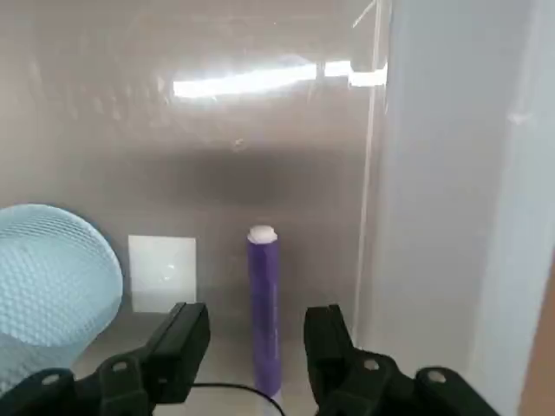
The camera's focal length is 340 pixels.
How far is the blue pencil holder located at (51, 286) located from the purple marker located at (262, 302)?

3.9 in

Along the viewing direction, how far away is the blue pencil holder located at (51, 286)?

5.1 in

How far off is point (138, 159) from point (491, 239)?

7.7 in

What's the camera depth reading for point (292, 179)?

6.8 in

For this image, determine the depth of point (491, 239).

7.3 in

Any idea how far point (292, 179) is from point (141, 276)?

3.8 in

How far are point (132, 160) and point (396, 81) from each other?

5.4 in

Does the purple marker located at (262, 302) appear deeper in the image than point (460, 386)?

Yes

